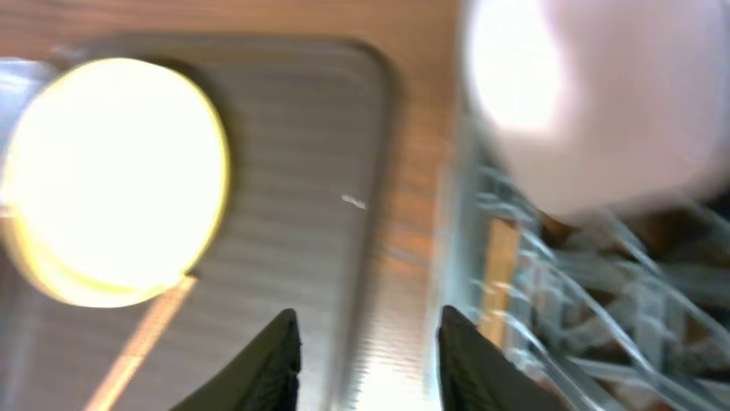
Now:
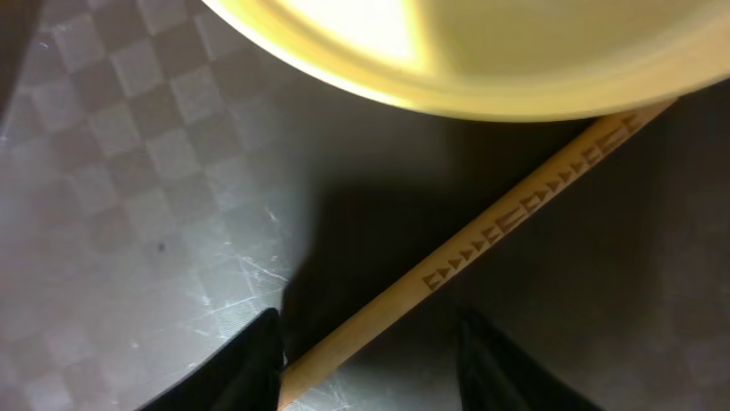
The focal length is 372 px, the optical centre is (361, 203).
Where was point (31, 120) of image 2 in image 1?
[30, 327]
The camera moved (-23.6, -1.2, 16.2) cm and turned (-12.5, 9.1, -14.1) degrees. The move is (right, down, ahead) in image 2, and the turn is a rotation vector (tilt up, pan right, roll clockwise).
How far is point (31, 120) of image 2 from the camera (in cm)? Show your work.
In image 1: (30, 327)
Lens distortion: small
With the camera's turn undone = (30, 327) rotated by (12.5, -9.1, 14.1) degrees = (-97, 153)
Disparity in x = -97 − 31 = -128 px
Pixels from centre = -97 − 361 = -458 px
Depth = (focal length × move right − pixels from centre × move ahead) ÷ disparity = (372 × (-23.6) − (-458) × 16.2) ÷ (-128) = (-8779.2 − (-7419.6)) ÷ (-128) = -1359.6 ÷ (-128) = 10.6 cm
